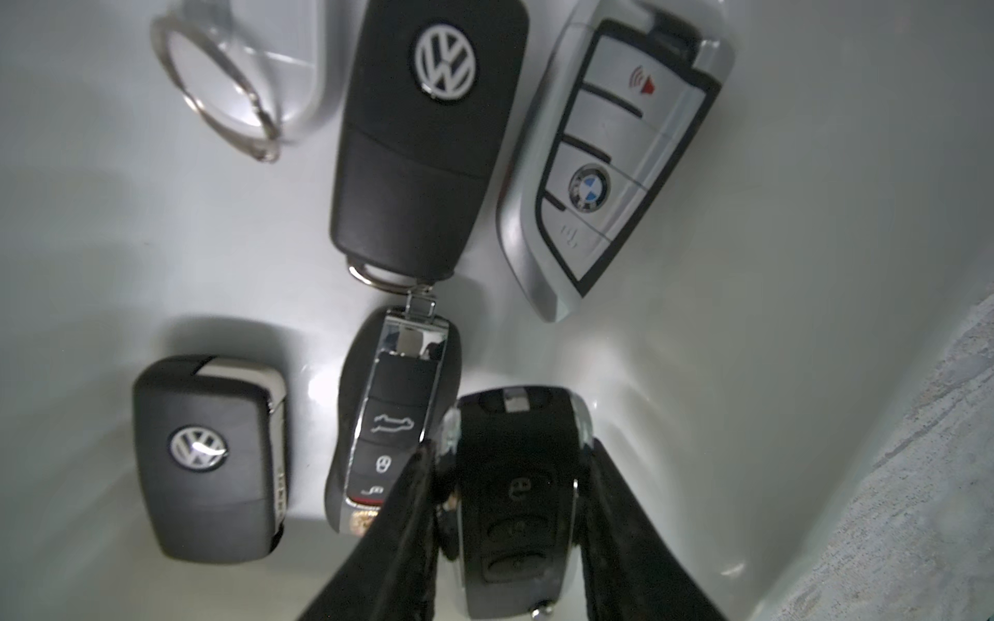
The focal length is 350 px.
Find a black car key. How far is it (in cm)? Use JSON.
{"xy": [440, 53], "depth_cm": 7.4}
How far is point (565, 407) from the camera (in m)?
0.079
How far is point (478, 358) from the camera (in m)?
0.120
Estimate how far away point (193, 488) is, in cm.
9.7
